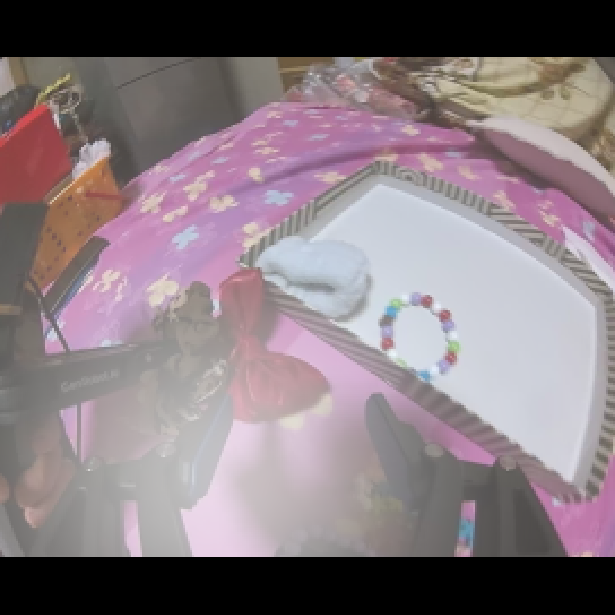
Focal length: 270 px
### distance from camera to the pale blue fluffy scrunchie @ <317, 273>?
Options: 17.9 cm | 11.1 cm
17.9 cm

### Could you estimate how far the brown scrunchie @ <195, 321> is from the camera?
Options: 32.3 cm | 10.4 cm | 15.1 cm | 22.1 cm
15.1 cm

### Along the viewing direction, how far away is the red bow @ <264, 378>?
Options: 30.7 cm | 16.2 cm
16.2 cm

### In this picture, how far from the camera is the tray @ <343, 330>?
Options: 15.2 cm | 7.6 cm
15.2 cm

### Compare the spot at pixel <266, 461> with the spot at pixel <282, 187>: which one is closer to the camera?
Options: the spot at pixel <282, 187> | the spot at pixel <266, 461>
the spot at pixel <266, 461>

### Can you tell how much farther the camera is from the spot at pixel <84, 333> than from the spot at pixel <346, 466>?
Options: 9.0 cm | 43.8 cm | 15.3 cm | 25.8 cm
9.0 cm

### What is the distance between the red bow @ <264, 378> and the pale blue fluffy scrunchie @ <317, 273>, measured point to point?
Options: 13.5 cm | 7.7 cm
7.7 cm

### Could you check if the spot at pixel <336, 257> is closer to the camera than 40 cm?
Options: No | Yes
Yes

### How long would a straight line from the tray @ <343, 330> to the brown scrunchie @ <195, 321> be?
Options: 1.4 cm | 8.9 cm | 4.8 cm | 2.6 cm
8.9 cm

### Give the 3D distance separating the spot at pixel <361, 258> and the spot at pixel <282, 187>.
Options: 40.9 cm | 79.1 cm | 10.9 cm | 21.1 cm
21.1 cm

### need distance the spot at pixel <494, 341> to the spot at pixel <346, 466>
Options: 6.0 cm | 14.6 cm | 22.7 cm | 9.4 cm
14.6 cm

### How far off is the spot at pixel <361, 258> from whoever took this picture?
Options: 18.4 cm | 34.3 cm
18.4 cm

